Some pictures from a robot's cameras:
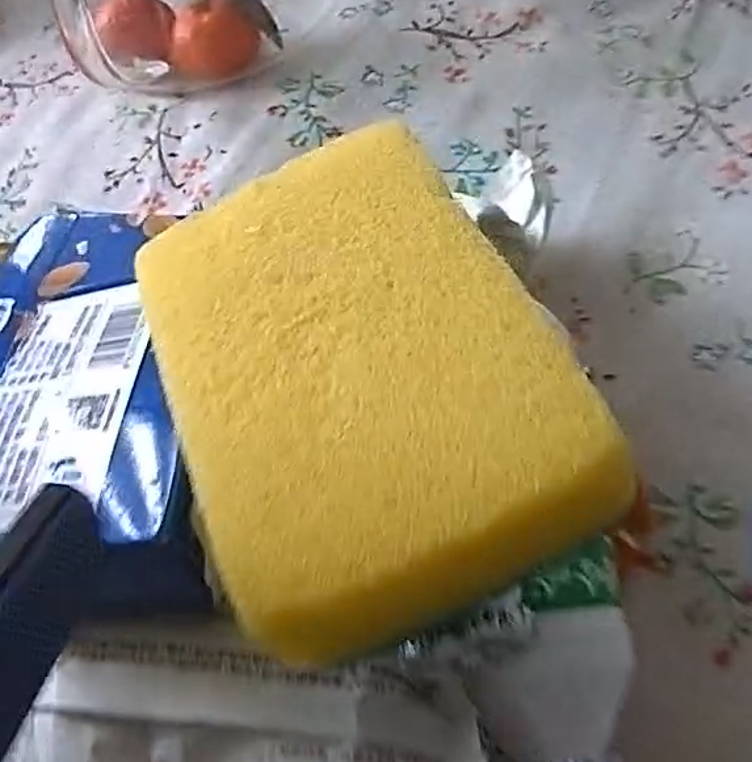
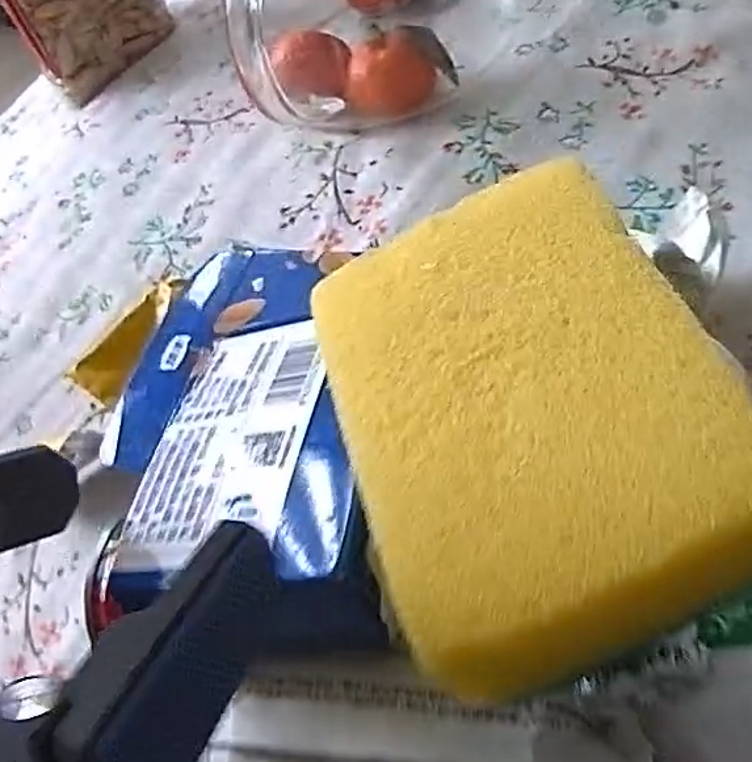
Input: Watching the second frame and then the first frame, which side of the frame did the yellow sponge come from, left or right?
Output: Right.
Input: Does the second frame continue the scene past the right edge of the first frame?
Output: No.
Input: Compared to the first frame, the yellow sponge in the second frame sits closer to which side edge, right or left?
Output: Right.
